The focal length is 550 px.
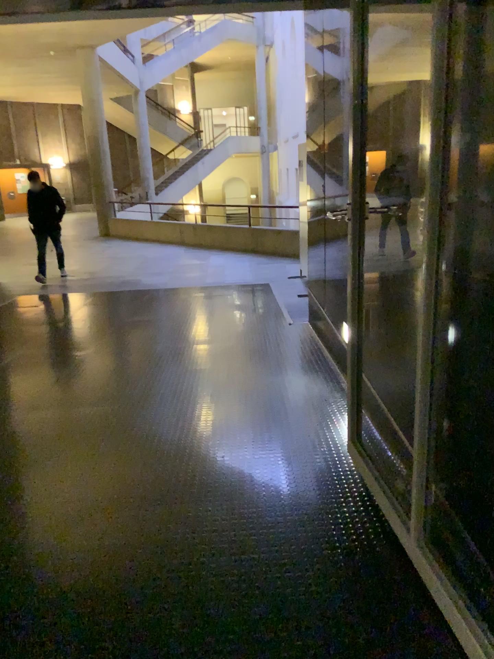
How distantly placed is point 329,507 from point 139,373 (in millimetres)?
2043

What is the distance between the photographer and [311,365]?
386 centimetres

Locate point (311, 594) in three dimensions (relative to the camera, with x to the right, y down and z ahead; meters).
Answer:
(0.20, 0.82, 1.65)

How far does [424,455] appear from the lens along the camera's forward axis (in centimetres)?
160

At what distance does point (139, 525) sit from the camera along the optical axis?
206cm

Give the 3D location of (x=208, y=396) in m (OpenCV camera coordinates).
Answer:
(-0.23, 0.46, 3.39)

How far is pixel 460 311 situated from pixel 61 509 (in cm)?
171

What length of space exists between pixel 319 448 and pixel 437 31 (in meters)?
1.86

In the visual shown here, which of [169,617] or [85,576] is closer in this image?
[169,617]

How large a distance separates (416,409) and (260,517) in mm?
826

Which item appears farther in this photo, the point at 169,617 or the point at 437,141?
the point at 169,617

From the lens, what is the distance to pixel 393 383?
109 inches

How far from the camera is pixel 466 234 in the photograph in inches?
50.4

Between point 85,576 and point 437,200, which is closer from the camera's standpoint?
point 437,200

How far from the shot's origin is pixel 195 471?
246 centimetres

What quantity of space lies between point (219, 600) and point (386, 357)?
5.16 ft

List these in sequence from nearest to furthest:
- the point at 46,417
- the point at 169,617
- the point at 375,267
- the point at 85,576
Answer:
1. the point at 169,617
2. the point at 85,576
3. the point at 375,267
4. the point at 46,417

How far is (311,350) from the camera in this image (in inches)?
164

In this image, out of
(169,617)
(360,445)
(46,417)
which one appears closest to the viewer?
(169,617)

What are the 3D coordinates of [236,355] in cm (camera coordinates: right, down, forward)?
(-7, 25, 412)

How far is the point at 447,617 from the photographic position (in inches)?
55.8

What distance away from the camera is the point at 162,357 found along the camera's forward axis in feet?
13.4

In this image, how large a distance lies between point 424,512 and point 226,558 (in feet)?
2.20
